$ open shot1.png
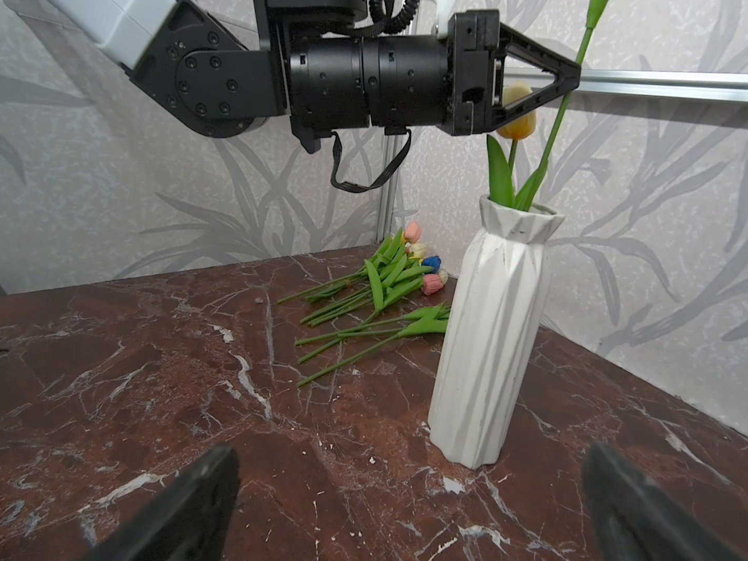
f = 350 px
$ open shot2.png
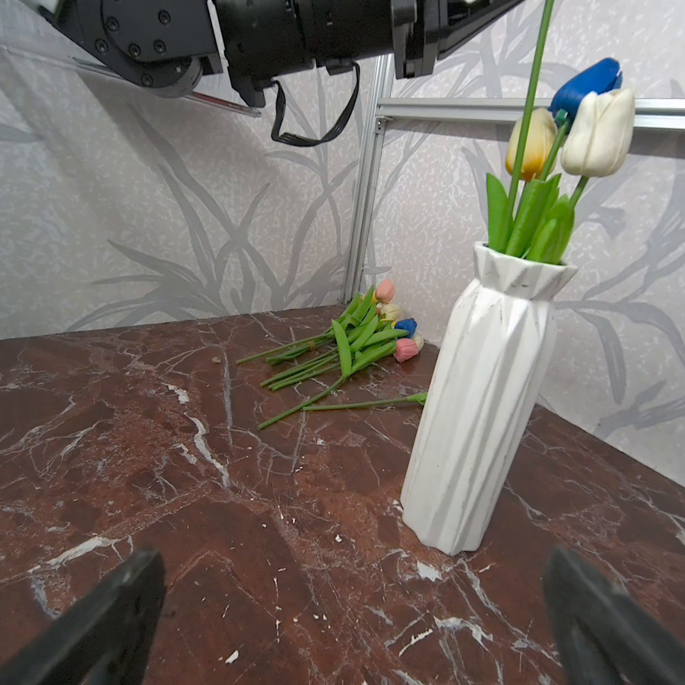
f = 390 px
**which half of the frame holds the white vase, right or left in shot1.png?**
Right.

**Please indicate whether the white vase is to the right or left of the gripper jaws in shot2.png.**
Right.

